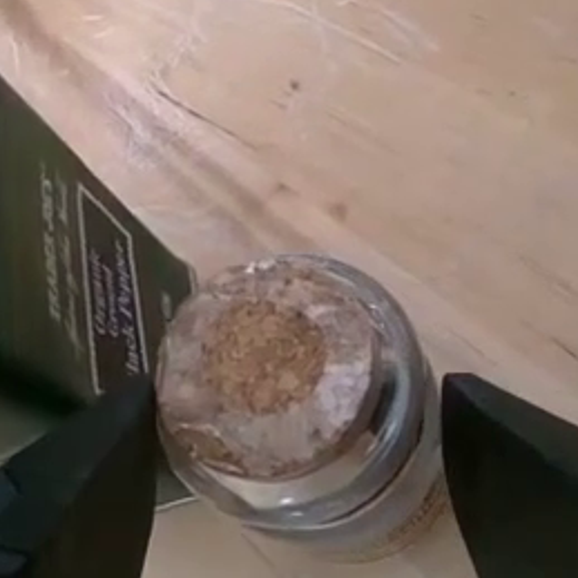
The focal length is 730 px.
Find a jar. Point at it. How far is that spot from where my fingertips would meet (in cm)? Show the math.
Where the fingertips would meet: pixel (306, 416), depth ≈ 10.9 cm
Jar: pixel (297, 396), depth ≈ 9.3 cm
Forward = object depth - fingertip depth = 9.3 - 10.9 = -1.6 cm
Right of the fingertips ≈ -0.3 cm
Down from the fingertips ≈ -0.5 cm
Distance = sqrt(forward^2 + right^2 + down^2) = sqrt((-1.6)^2 + (-0.3)^2 + (-0.5)^2) = 1.7 cm
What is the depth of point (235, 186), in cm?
18.4
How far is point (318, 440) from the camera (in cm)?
9.0
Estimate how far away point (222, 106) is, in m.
0.196
